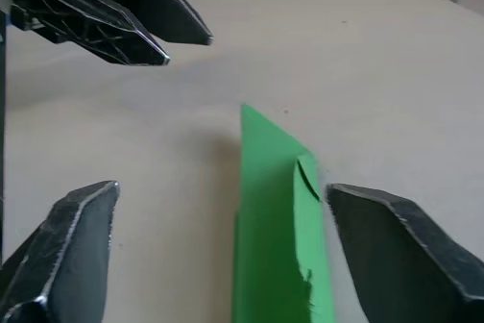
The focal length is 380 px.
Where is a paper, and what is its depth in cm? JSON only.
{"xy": [275, 311], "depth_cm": 14.7}
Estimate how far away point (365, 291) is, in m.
0.083
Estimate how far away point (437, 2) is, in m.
0.321
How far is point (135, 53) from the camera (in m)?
0.195
